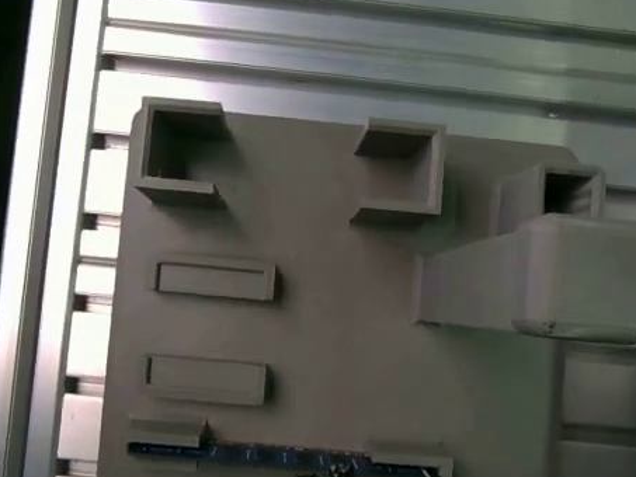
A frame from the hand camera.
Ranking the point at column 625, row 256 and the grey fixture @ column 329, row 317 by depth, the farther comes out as the grey fixture @ column 329, row 317.
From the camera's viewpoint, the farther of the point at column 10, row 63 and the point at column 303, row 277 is the point at column 10, row 63.
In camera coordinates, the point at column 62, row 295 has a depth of 26.0 centimeters.
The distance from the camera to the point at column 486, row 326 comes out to 16.6 centimeters.
